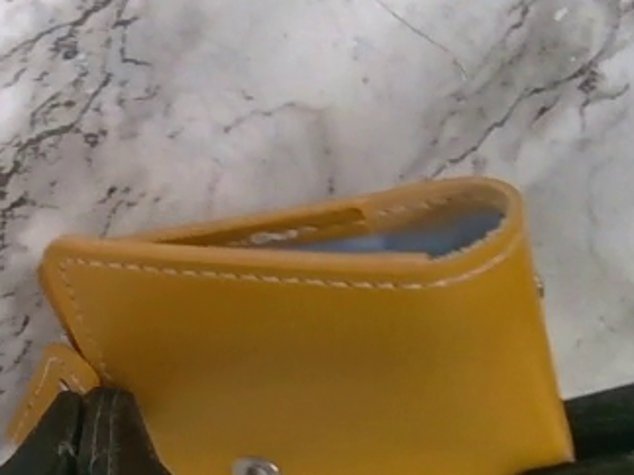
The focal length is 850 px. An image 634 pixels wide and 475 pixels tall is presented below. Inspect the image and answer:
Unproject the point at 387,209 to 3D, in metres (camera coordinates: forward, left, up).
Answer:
(0.126, -0.009, 0.004)

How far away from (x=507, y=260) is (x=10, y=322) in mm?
93

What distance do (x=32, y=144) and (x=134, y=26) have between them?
1.14 inches

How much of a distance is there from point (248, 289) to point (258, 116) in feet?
0.207

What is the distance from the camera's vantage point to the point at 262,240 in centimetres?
13.4

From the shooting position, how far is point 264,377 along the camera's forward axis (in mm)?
129

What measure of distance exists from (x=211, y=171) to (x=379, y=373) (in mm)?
65

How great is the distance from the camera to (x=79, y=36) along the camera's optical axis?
15.3 centimetres

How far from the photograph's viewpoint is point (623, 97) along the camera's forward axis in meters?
0.222

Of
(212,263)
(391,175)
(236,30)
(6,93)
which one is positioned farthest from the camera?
(391,175)

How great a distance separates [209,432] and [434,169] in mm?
87

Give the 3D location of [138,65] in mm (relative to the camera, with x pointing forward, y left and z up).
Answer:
(160, 34, 32)

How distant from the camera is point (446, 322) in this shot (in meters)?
0.115

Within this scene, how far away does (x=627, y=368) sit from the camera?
0.793 feet

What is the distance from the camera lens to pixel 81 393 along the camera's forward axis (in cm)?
13.6

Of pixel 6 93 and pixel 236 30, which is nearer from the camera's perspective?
pixel 6 93

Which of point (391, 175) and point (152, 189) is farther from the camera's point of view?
point (391, 175)

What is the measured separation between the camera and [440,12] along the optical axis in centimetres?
19.2

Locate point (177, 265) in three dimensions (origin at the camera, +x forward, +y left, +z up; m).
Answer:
(0.120, 0.020, -0.004)

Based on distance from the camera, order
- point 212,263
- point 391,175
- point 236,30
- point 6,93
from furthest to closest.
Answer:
1. point 391,175
2. point 236,30
3. point 6,93
4. point 212,263

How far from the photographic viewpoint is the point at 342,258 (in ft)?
0.378

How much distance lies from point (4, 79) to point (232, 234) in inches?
2.03

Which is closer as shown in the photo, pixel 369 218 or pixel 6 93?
pixel 369 218
